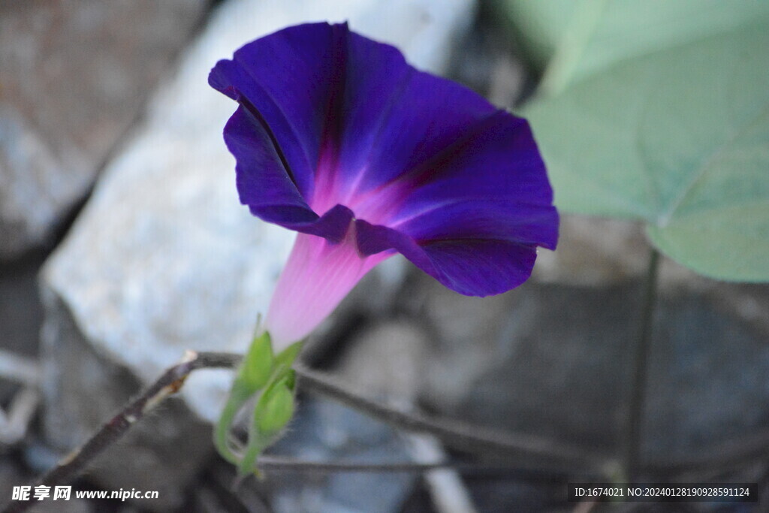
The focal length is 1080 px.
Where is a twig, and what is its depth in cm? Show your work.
Pixel: (390, 469)
Edges: (257, 463), (552, 478)
Size in pixels = sqrt((552 - 257)^2 + (478 - 463)^2) = 295 px
Real size ≈ 5.0 cm
Depth = focal length * real size / size in pixels = 1080 * 5.0 / 295 = 18.3 cm
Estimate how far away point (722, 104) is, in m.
0.207
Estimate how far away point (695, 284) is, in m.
0.252
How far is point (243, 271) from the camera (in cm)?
24.9
